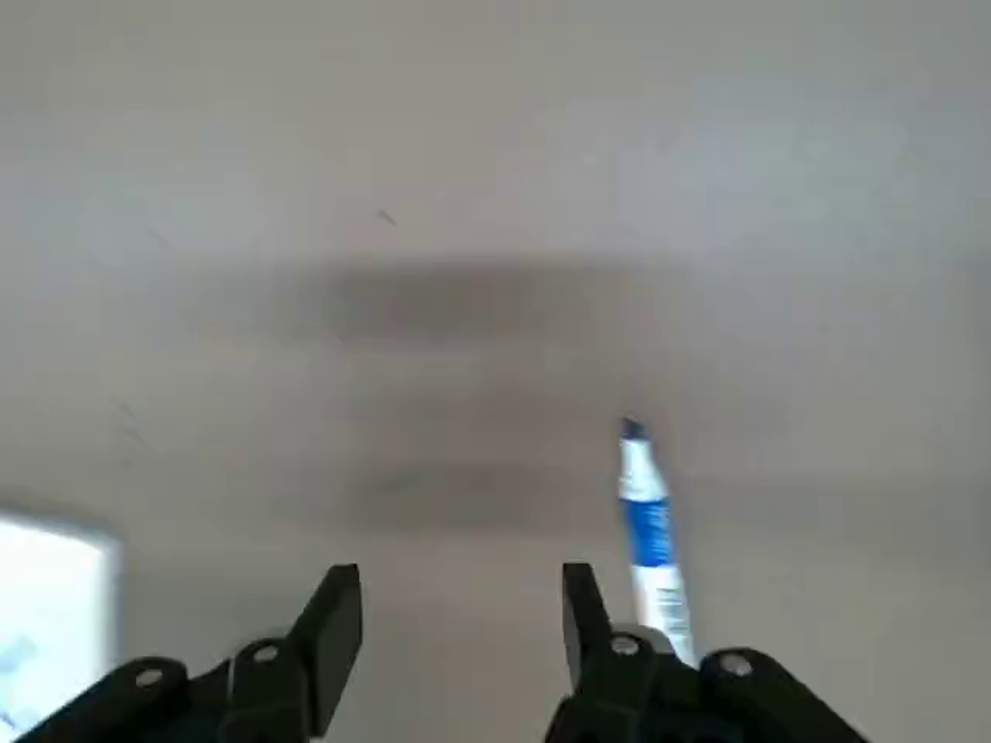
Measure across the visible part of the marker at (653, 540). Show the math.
True span ≈ 1.9 cm
Edge pixels: (629, 544), (675, 537)
Span in pixels = √((675 - 629)² + (544 - 537)²) = 47 px
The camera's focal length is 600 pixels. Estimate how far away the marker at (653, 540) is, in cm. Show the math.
Depth = focal length × true span / span in pixels = 600 × 1.9 / 47 = 24.3 cm
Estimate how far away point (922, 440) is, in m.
0.222
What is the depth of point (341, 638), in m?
0.131
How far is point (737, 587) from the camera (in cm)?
24.4
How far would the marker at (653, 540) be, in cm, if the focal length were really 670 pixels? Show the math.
Depth = focal length × true span / span in pixels = 670 × 1.9 / 47 = 27.1 cm
